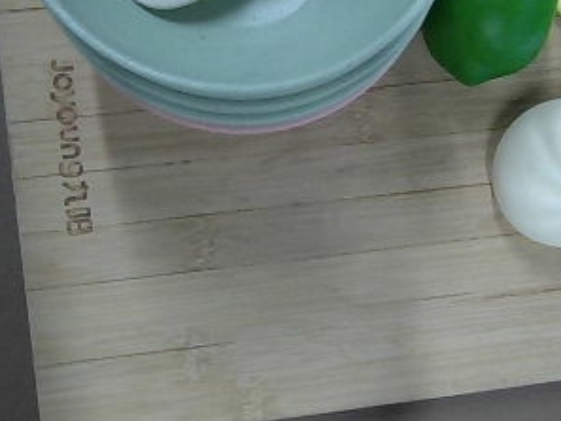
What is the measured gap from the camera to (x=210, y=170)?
0.36 metres

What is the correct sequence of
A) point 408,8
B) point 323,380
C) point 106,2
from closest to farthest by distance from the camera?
point 408,8 < point 106,2 < point 323,380

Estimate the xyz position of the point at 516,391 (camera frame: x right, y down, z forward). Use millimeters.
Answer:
(101, 78, 369)

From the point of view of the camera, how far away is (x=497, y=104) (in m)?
0.36

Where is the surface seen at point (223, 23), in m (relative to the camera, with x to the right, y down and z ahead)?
(-0.019, -0.065, 0.304)

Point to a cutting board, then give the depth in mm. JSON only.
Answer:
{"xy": [403, 278], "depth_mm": 357}

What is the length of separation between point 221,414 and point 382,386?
6.6 centimetres

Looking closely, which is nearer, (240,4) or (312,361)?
(240,4)

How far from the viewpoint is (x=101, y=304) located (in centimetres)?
35.4

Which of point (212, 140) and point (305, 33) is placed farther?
point (212, 140)

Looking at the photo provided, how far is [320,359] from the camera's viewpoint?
355 mm

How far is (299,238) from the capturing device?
35.7cm

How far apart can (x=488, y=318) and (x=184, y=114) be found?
0.16 m

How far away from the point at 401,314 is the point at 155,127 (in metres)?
0.13

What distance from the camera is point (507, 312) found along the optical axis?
1.174 ft

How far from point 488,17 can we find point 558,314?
128 millimetres

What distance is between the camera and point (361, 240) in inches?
14.07

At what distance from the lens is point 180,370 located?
354 millimetres
